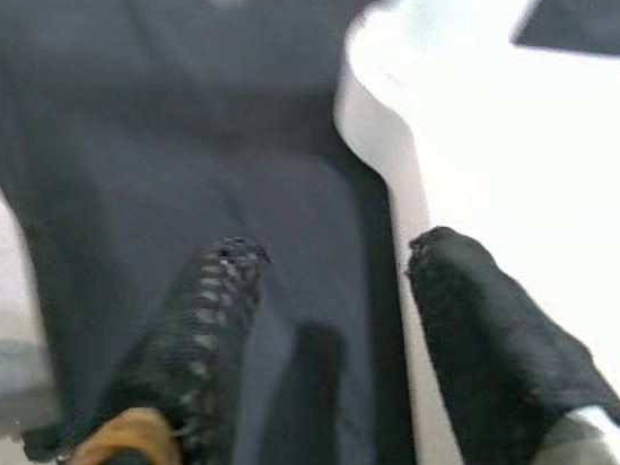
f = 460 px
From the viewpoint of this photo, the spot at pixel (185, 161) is 18.9 cm away.
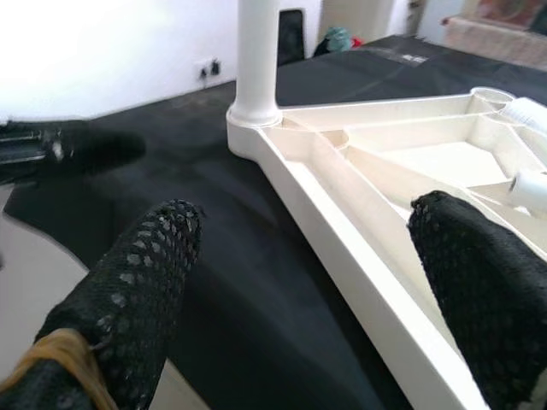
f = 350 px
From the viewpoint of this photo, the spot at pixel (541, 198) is 21.7 cm away.
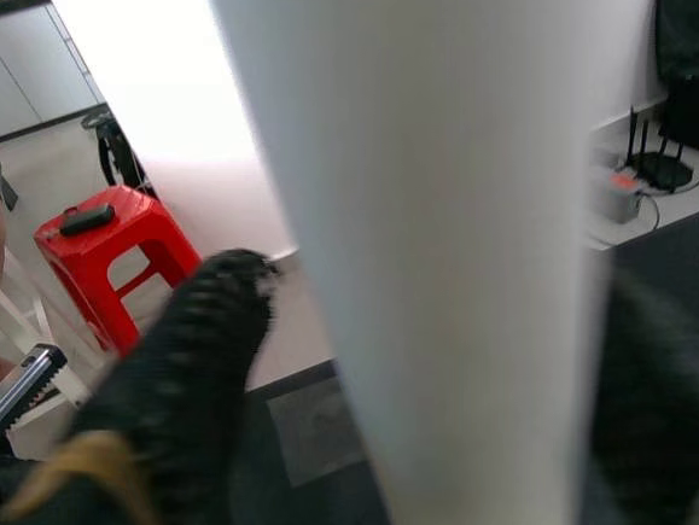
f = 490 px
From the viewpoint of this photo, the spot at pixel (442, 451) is 7.0 cm away.
